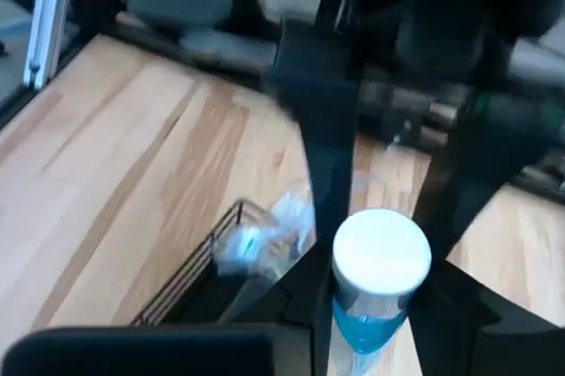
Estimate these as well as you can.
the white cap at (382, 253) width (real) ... 0.02 m
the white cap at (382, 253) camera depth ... 0.08 m
